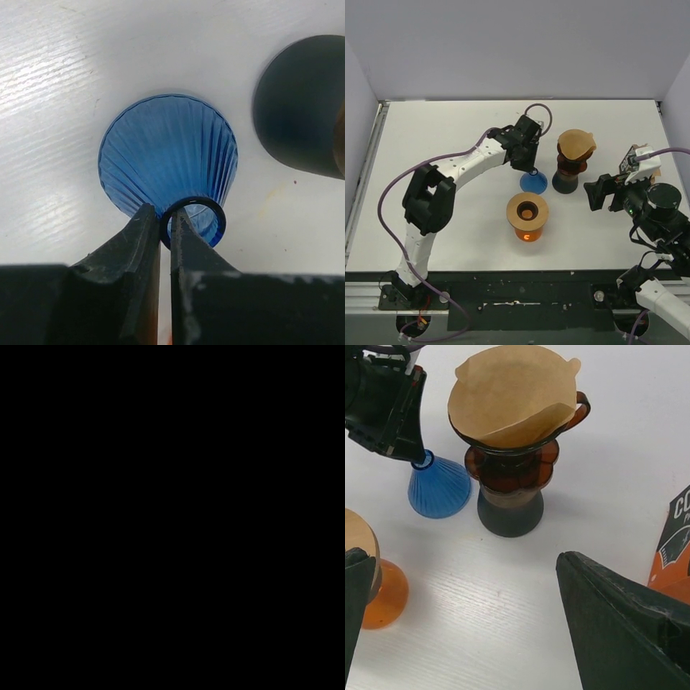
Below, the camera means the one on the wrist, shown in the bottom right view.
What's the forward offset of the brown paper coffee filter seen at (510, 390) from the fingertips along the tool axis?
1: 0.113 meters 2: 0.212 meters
2: 0.212 meters
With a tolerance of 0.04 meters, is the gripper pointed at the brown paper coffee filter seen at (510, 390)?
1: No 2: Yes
1: No
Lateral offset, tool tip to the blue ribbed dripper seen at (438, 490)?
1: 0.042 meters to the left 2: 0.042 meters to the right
1: 0.042 meters to the left
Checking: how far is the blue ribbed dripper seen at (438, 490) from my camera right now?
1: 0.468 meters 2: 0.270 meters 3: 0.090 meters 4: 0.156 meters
1: 0.468 meters
